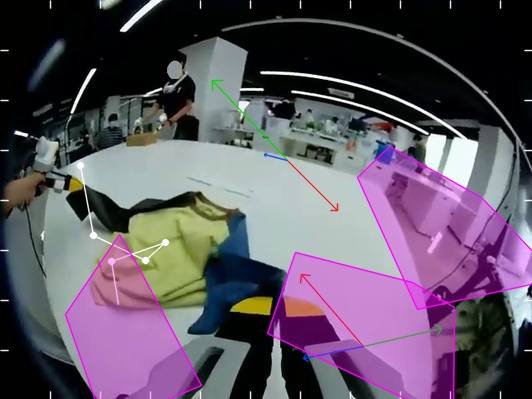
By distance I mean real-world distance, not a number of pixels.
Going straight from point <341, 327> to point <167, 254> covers 30.2 cm.
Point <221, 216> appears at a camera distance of 38.2 cm.
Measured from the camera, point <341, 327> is 19.6 cm away.
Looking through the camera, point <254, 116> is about 231.7 cm away.
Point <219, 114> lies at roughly 275.3 cm from the camera.
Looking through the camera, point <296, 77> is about 450.1 cm away.
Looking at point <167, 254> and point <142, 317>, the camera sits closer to point <142, 317>.
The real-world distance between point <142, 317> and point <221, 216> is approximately 27.0 cm.
